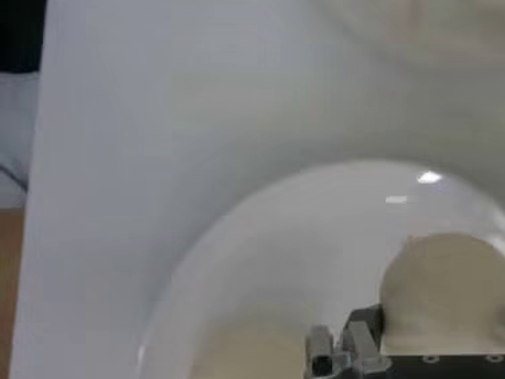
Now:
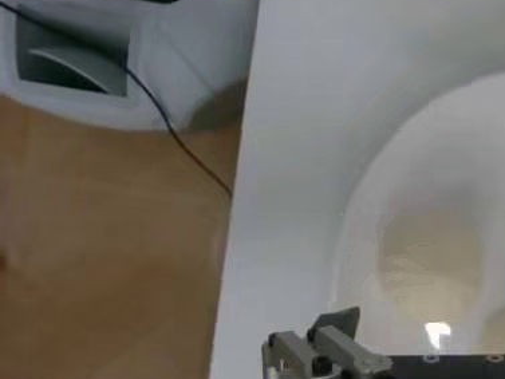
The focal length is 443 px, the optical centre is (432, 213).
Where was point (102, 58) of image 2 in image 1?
out of view
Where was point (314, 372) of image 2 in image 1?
on the gripper
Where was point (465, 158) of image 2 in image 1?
[287, 256]
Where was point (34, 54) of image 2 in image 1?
out of view
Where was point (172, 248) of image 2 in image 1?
hidden
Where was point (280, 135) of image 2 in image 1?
[71, 253]
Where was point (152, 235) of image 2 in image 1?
hidden
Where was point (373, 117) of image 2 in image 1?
[181, 221]
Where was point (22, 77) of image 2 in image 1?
out of view
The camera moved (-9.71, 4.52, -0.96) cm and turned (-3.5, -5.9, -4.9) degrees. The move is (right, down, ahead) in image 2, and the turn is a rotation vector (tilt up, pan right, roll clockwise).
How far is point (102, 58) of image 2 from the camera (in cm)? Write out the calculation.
Match in image 1: out of view, so can't triangulate
Depth by eye: about 78.6 cm
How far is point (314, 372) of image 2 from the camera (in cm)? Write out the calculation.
Match in image 1: it moves with the camera, so can't triangulate
Depth by eye: about 14.8 cm
